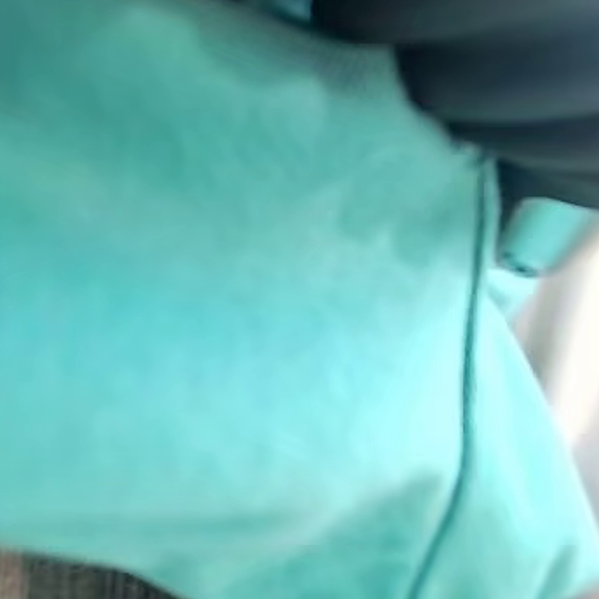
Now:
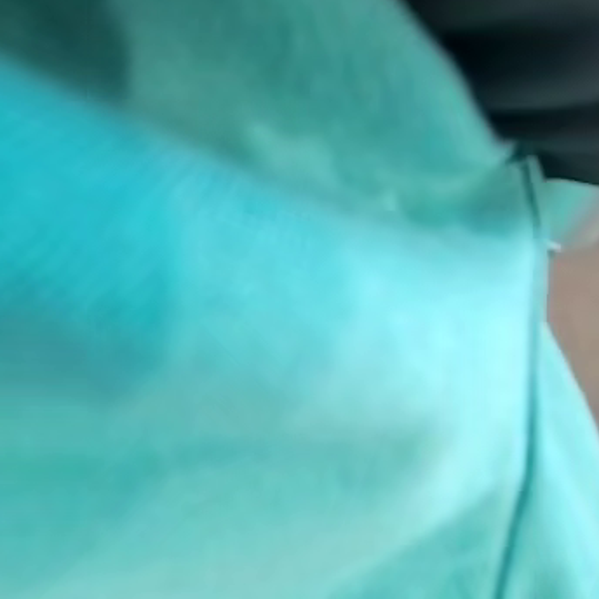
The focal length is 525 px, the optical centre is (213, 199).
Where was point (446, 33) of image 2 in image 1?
on the gripper
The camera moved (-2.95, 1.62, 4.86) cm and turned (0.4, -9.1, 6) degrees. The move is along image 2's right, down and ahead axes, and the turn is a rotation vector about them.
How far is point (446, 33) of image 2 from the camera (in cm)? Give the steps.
In image 1: it moves with the camera, so can't triangulate
Estimated depth: about 7.3 cm
